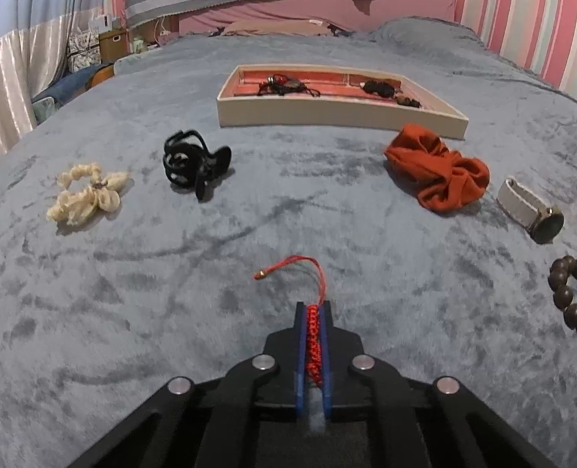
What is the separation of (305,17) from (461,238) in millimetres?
1926

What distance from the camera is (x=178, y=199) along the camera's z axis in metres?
0.206

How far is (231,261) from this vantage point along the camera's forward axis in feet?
0.533

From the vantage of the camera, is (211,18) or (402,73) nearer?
(402,73)

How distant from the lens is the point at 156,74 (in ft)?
1.966

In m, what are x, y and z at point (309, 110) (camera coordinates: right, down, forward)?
(0.022, -0.140, 0.291)

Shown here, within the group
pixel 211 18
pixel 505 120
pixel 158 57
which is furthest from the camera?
pixel 211 18

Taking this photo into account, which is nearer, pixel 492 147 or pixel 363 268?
pixel 363 268

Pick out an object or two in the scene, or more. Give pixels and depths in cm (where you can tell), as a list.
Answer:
- cream ruffled scrunchie (86, 197): 17.9 cm
- grey plush blanket (132, 301): 14.2 cm
- red braided cord bracelet (313, 346)

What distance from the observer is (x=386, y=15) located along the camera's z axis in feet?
4.509

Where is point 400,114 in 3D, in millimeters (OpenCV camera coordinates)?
(135, -148, 295)

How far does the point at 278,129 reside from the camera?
29.3 centimetres

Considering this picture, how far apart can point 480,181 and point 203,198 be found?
0.757ft

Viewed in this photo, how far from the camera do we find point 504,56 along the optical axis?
3.233 feet

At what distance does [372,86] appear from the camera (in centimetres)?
43.5

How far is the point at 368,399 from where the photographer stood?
59mm

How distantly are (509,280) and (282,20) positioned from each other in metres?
1.932

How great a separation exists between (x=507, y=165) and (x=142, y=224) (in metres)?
0.421
